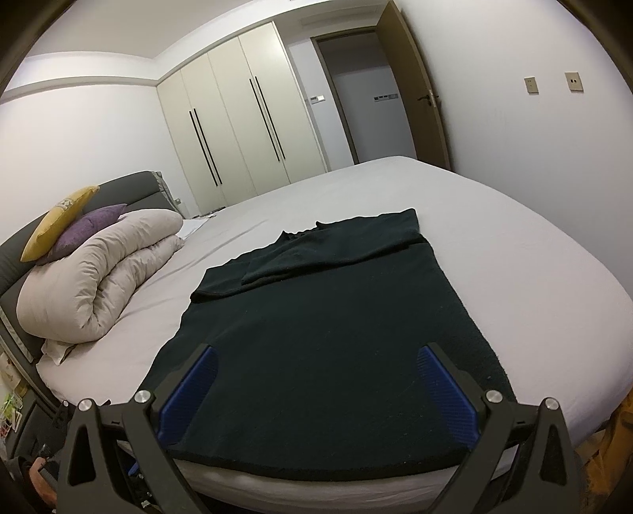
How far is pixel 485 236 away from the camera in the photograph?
0.339 m

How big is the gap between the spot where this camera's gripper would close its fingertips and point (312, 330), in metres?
0.162

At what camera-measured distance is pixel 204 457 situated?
0.548ft

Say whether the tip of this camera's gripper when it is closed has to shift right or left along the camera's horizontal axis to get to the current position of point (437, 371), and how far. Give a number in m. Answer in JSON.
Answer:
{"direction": "right", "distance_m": 0.050}

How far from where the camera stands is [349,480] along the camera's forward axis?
0.135m

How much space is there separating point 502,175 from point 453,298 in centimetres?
170.2

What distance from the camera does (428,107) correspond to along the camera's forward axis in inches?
72.34

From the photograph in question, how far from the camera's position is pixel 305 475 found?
5.69 inches

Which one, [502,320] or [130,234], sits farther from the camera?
[130,234]

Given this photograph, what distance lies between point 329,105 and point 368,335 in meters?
3.044

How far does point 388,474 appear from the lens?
0.415 feet

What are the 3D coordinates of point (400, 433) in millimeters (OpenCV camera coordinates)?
(64, 123, 150)

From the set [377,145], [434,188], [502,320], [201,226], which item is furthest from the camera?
[377,145]

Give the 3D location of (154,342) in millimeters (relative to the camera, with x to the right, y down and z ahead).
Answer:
(-328, 139, 398)

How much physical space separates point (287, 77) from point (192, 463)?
2.766 m

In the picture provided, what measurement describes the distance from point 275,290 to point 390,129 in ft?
12.087

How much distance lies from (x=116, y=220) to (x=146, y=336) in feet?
2.454

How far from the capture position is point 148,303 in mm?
606

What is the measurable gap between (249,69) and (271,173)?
1.246 meters

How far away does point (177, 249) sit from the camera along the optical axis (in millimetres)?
1087

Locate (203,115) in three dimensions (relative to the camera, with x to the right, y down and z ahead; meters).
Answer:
(-1.257, -1.757, 2.066)

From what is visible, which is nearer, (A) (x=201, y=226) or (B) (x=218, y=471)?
(B) (x=218, y=471)

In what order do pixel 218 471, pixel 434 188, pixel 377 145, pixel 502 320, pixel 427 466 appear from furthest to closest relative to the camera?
pixel 377 145
pixel 434 188
pixel 502 320
pixel 218 471
pixel 427 466

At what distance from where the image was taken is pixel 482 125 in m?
1.252

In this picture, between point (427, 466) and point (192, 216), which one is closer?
point (427, 466)

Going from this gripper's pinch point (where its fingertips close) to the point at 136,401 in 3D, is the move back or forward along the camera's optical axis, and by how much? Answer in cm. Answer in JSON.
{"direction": "back", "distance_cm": 6.9}

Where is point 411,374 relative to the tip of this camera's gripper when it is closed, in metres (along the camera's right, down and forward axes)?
(0.084, 0.055, 0.065)
